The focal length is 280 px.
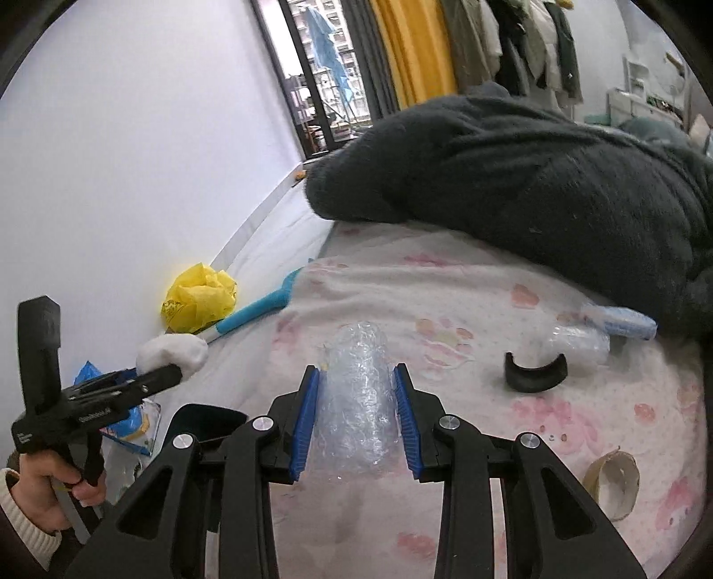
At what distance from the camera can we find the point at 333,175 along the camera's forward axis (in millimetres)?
319

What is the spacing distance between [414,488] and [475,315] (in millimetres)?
154

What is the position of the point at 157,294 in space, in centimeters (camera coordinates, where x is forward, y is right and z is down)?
(90.2, -80.4, -2.6)

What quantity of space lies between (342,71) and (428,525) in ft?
11.150

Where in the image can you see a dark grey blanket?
(535, 187)

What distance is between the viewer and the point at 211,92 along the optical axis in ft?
3.408

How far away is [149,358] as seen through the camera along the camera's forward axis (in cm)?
17.5

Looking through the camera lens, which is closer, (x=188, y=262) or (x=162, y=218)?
(x=162, y=218)

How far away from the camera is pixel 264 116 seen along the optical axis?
1.553m

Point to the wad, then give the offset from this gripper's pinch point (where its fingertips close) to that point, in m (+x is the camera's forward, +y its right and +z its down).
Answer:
[172,352], offset (0.055, -0.150, 0.006)

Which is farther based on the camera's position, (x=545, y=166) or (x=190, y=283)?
(x=190, y=283)

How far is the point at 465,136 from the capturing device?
257 mm

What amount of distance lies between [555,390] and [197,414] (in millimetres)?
551

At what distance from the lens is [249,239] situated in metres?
1.471

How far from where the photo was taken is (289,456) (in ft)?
0.221

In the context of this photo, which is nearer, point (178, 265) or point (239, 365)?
point (239, 365)

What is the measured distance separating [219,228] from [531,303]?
55.30 inches

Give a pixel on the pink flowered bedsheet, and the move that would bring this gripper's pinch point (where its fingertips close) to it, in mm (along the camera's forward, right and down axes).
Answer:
(446, 290), offset (125, 86, -46)

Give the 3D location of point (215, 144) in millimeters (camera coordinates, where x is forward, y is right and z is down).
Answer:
(1164, -758, -843)

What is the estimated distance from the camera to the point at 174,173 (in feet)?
3.082

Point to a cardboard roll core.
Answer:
[613,483]
